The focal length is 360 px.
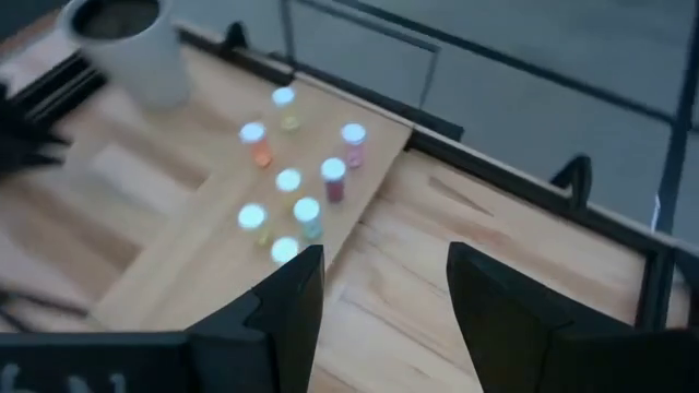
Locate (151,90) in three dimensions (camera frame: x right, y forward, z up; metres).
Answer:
(-0.304, 0.521, 0.158)

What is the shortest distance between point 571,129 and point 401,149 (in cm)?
149.7

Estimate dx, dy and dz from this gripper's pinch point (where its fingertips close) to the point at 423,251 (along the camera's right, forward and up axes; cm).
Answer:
(7.8, 35.3, -5.4)

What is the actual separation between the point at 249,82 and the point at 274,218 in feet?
0.94

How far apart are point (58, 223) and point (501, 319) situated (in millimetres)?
574

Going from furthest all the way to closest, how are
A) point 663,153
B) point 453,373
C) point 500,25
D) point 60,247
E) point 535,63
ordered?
point 500,25 → point 535,63 → point 663,153 → point 60,247 → point 453,373

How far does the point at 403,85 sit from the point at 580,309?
1.79 metres

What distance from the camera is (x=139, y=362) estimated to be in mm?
36

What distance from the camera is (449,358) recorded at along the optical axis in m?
0.40

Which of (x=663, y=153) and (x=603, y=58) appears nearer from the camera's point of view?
(x=663, y=153)

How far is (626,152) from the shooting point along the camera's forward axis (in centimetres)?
157.1

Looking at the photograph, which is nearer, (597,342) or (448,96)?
(597,342)

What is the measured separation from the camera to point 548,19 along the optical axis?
200.8 cm

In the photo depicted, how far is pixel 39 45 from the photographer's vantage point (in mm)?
614

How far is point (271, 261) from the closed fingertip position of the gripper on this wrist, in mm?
316

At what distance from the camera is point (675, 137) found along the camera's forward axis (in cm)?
160.2

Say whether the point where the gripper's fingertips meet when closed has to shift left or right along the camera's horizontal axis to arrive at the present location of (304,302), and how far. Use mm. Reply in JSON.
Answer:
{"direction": "left", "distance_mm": 22}

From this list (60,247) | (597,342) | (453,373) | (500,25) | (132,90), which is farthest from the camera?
(500,25)

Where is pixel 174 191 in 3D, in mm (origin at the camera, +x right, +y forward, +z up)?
(-253, 490, 7)

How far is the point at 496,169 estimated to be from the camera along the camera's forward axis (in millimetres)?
508

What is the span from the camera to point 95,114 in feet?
1.81

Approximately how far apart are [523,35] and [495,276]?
7.383 ft

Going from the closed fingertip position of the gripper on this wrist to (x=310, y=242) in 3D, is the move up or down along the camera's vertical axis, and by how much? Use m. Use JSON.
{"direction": "down", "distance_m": 0.036}

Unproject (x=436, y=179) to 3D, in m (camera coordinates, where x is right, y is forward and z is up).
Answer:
(0.117, 0.516, 0.025)

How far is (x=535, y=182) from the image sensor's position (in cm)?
49.9

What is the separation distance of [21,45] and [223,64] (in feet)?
1.17

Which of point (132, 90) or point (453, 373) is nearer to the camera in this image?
point (453, 373)
